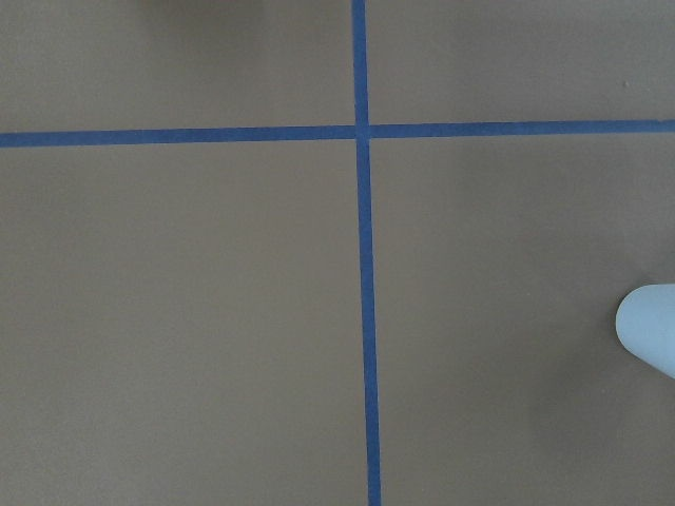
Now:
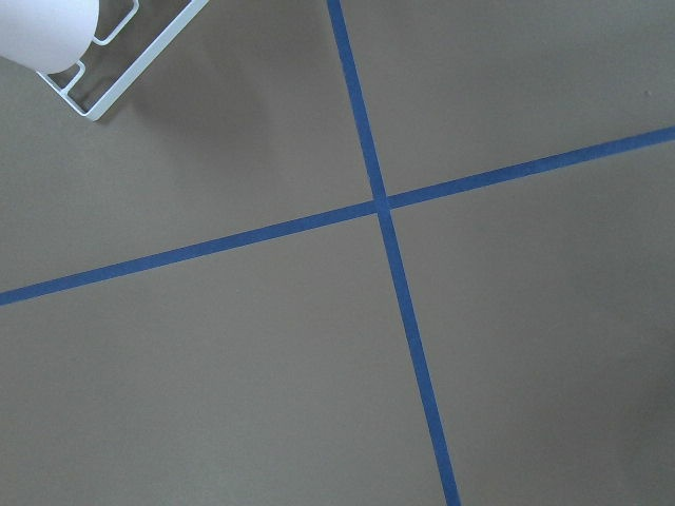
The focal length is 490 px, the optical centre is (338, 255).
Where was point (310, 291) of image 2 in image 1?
[273, 204]
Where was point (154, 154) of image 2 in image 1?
[130, 21]
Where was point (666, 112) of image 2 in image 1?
[636, 105]
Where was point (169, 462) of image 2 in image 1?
[87, 354]
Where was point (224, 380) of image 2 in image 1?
[164, 278]
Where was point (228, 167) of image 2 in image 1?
[210, 55]
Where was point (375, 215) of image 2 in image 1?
[354, 141]
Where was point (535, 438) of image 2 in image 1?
[459, 382]
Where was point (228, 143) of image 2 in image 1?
[215, 30]
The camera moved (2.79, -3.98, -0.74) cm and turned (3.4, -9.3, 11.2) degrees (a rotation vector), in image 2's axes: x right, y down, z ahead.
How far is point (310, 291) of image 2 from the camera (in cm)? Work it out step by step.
Match in image 1: (273, 204)
Lens distortion: small
Without the rotation = (273, 204) rotated by (-3.4, 9.3, -11.2) degrees = (347, 239)
Parallax in y = 239 - 291 = -52 px
Pixels from centre = 239 - 255 = -16 px
Depth = (focal length * move down - pixels from centre * move ahead) / parallax = (490 * (-3.98) - (-16) * (-0.74)) / (-52) = (-1950.2 - 11.84) / (-52) = -1962.04 / (-52) = 37.7 cm
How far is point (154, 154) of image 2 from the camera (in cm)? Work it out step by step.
Match in image 1: (130, 21)
Lens distortion: small
Without the rotation = (130, 21) rotated by (-3.4, 9.3, -11.2) degrees = (187, 101)
Parallax in y = 101 - 154 = -53 px
Pixels from centre = 101 - 255 = -154 px
Depth = (focal length * move down - pixels from centre * move ahead) / parallax = (490 * (-3.98) - (-154) * (-0.74)) / (-53) = (-1950.2 - 113.96) / (-53) = -2064.16 / (-53) = 38.9 cm
